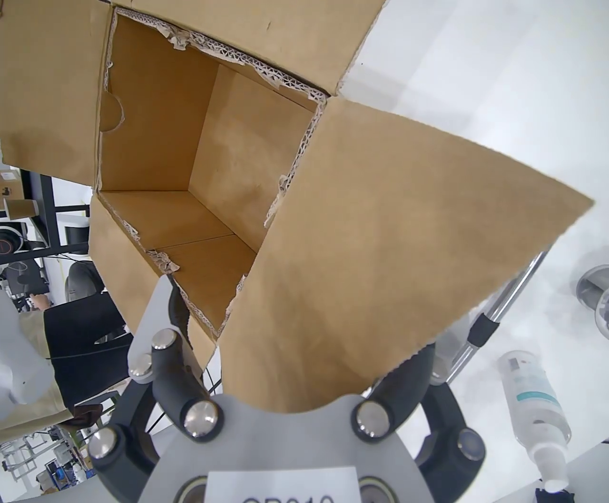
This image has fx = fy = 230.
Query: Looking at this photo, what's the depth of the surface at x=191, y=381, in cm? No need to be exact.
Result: The camera is 7 cm from the surface at x=191, y=381.
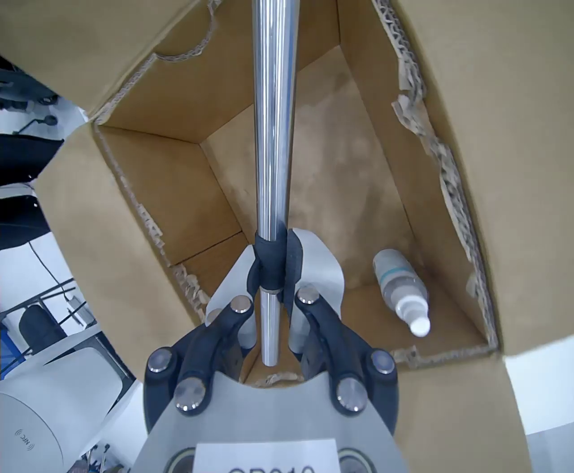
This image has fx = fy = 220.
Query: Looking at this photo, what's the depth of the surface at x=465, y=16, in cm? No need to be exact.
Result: The camera is 10 cm from the surface at x=465, y=16.
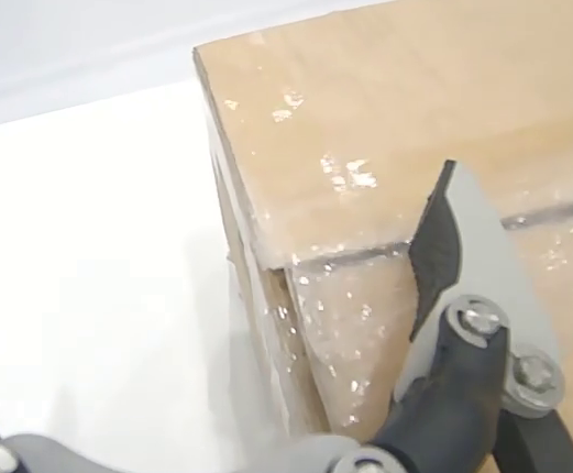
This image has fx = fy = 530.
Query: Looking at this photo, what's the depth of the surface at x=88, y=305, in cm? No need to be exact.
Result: The camera is 32 cm from the surface at x=88, y=305.
